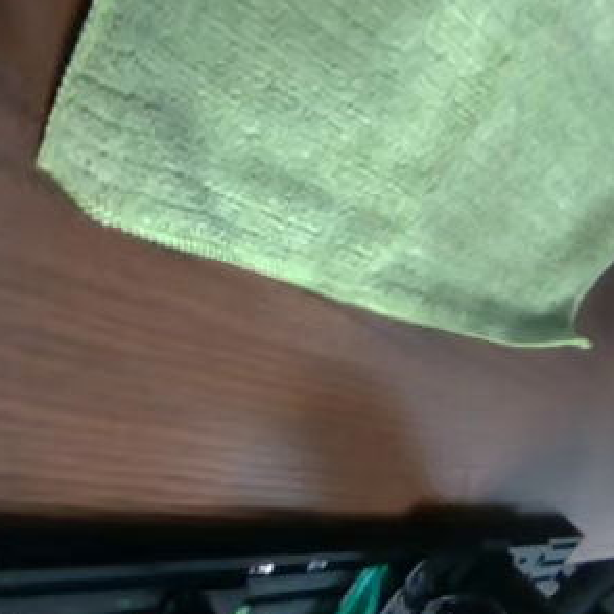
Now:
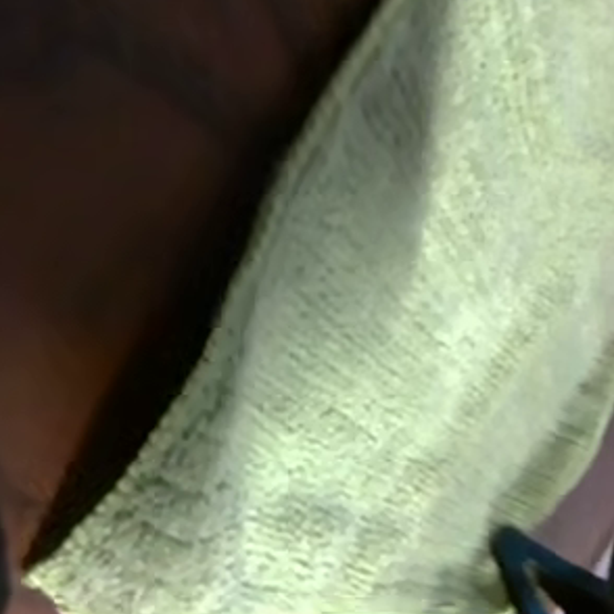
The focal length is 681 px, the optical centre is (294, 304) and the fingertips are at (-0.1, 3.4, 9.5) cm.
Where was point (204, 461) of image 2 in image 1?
[121, 70]
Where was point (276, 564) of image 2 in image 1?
[248, 212]
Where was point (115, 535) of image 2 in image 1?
[69, 116]
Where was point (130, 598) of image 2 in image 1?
[90, 166]
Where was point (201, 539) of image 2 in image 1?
[129, 129]
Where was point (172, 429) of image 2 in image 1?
[89, 42]
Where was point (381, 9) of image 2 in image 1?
out of view
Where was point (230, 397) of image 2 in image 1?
[149, 38]
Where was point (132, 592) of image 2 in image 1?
[90, 161]
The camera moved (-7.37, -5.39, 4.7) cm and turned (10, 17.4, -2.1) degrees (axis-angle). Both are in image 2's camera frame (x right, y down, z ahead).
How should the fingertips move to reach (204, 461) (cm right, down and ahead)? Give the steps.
Match in image 1: (121, 70)
Lens distortion: small
Corrected for the turn = (121, 70) rotated by (-10, -17.4, 2.1) degrees = (-103, 165)
Disparity in x = -103 - 204 = -307 px
Pixels from centre = -103 - 294 = -397 px
Depth = (focal length * move right - pixels from centre * move ahead) / disparity = (681 * (-7.37) - (-397) * 4.7) / (-307) = (-5018.97 - (-1865.9)) / (-307) = -3153.07 / (-307) = 10.3 cm
Right of the camera = (x - centre x) * depth / focal length = (204 - 294) * 10.3 / 681 = -1.4 cm
Down from the camera = (y - centre y) * depth / focal length = (461 - 304) * 10.3 / 681 = 2.4 cm
From the fingertips = (right, down, depth) - fingertips = (-1.4, 2.4, 10.3) - (-0.1, 3.4, 9.5) = (-1.3, -1.0, 0.8) cm
Is that point where the fingertips would close? maybe
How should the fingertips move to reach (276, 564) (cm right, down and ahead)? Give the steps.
Match in image 1: (248, 212)
Lens distortion: small
Corrected for the turn = (248, 212) rotated by (-10, -17.4, 2.1) degrees = (31, 324)
Disparity in x = 31 - 276 = -245 px
Pixels from centre = 31 - 294 = -263 px
Depth = (focal length * move right - pixels from centre * move ahead) / disparity = (681 * (-7.37) - (-263) * 4.7) / (-245) = (-5018.97 - (-1236.1)) / (-245) = -3782.87 / (-245) = 15.4 cm
Right of the camera = (x - centre x) * depth / focal length = (276 - 294) * 15.4 / 681 = -0.4 cm
Down from the camera = (y - centre y) * depth / focal length = (564 - 304) * 15.4 / 681 = 5.9 cm
From the fingertips = (right, down, depth) - fingertips = (-0.4, 5.9, 15.4) - (-0.1, 3.4, 9.5) = (-0.3, 2.5, 5.9) cm
Is that point where the fingertips would close? no
